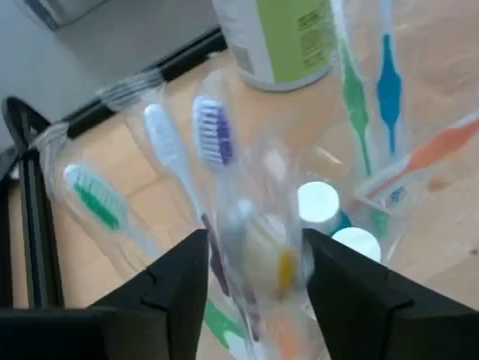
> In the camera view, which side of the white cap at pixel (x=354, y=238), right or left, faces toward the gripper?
left
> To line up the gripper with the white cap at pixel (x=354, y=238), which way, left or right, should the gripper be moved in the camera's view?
right
